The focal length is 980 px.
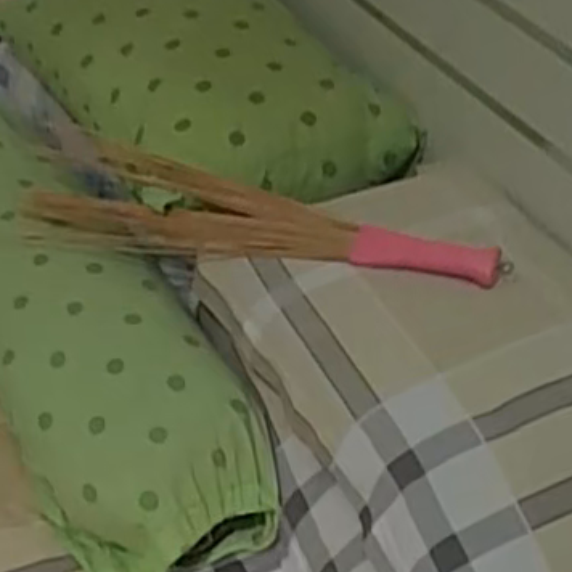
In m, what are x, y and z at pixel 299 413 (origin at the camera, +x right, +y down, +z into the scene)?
(0.015, 0.137, 1.043)

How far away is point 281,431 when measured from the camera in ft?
3.60

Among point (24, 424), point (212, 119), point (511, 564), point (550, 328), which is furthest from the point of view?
point (212, 119)

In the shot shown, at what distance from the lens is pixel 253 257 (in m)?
1.14

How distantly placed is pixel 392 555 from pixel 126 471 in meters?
0.29

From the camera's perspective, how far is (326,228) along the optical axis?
1111 millimetres

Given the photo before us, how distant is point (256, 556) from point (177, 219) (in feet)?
1.35

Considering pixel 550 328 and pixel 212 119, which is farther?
pixel 212 119

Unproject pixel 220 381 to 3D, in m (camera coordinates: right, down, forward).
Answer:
(-0.073, 0.107, 1.094)

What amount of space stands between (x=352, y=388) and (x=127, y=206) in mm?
399

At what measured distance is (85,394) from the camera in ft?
3.51

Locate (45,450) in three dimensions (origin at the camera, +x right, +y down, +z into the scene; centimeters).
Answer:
(-26.7, 18.3, 107.5)

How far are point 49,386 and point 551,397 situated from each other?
545 millimetres

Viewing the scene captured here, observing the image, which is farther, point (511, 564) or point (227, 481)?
point (227, 481)

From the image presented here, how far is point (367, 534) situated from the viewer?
96.6 cm

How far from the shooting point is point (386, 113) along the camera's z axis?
130.7 centimetres

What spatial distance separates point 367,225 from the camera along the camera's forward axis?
109.9 cm

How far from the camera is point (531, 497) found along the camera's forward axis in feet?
2.91

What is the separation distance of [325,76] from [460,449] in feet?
1.91

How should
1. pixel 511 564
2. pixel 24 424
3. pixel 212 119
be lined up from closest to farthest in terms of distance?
pixel 511 564 < pixel 24 424 < pixel 212 119

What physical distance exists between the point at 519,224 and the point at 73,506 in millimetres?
579

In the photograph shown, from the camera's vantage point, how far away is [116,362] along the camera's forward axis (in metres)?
1.08

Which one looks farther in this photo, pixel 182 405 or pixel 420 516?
pixel 182 405
